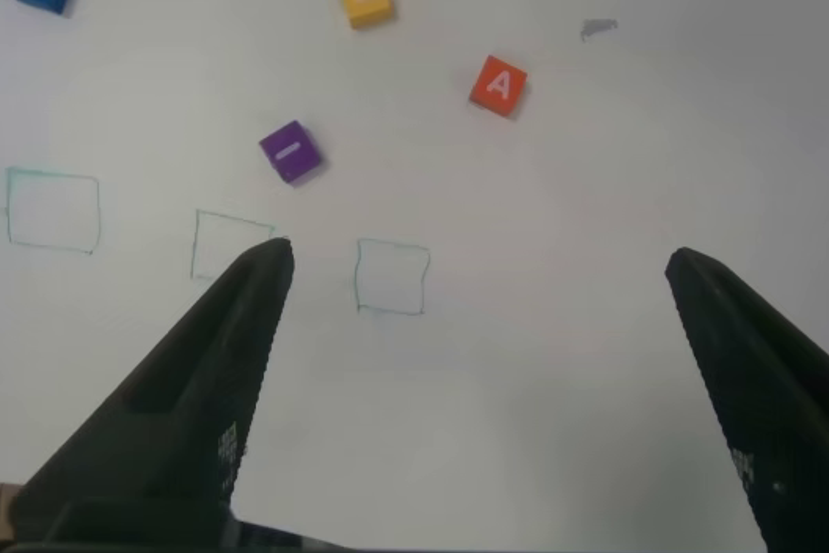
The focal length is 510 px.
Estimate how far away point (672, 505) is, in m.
0.382
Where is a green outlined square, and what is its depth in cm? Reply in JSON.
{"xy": [226, 234], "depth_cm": 34.7}
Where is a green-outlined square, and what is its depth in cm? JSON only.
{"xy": [38, 189], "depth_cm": 33.4}
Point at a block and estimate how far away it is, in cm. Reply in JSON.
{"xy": [498, 88], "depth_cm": 34.7}
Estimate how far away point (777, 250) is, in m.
0.386
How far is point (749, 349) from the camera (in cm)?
9.3
